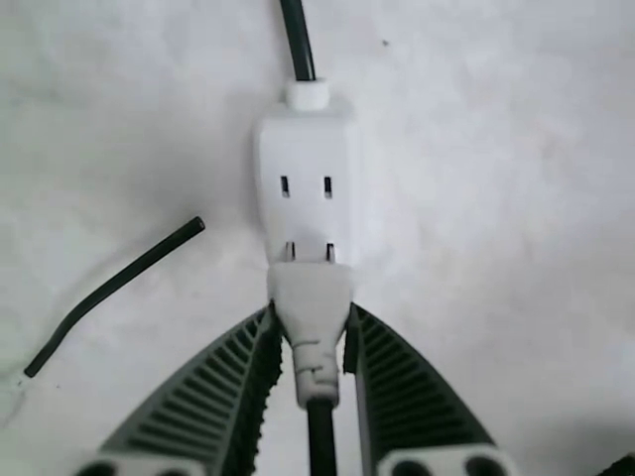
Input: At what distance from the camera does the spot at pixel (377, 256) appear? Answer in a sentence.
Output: Seen from the camera, the spot at pixel (377, 256) lies at a depth of 18.8 centimetres.
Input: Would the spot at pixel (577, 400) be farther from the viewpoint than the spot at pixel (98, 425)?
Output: No.
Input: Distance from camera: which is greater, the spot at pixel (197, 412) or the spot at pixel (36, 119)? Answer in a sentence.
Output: Comparing the spot at pixel (197, 412) with the spot at pixel (36, 119), the object at greater depth is the spot at pixel (36, 119).
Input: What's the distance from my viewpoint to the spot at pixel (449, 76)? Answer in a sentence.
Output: Seen from the camera, the spot at pixel (449, 76) lies at a depth of 14.9 centimetres.
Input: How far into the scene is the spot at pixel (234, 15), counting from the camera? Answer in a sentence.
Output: Seen from the camera, the spot at pixel (234, 15) lies at a depth of 14.4 centimetres.
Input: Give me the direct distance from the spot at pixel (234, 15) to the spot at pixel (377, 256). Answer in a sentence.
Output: Going straight from the spot at pixel (234, 15) to the spot at pixel (377, 256) covers 10.4 centimetres.
